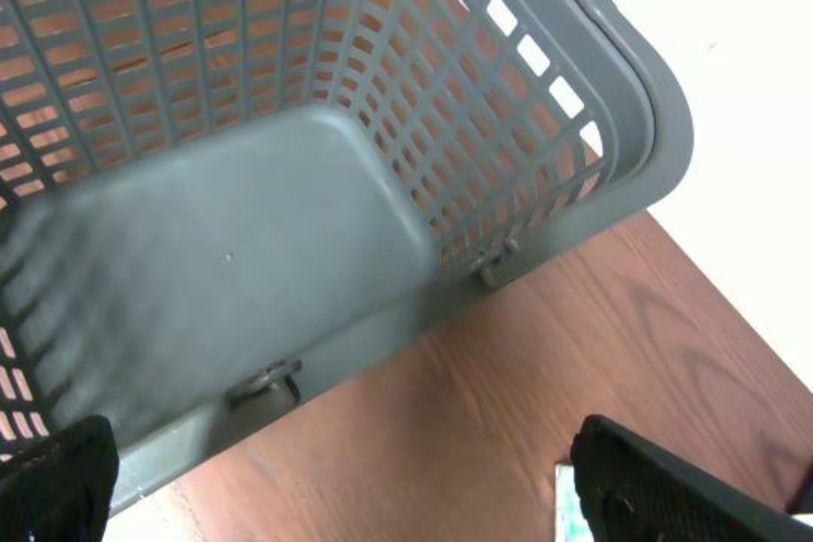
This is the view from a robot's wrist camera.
How far in front of the tool tip does the grey basket near column 309, row 226 sit along the approach axis, ignoring sideways offset in inches? A rough figure will do. Write numbers in words.
Fifteen inches.
Relative to where the hand is now, is the grey basket near column 309, row 226 left or right?
Left.
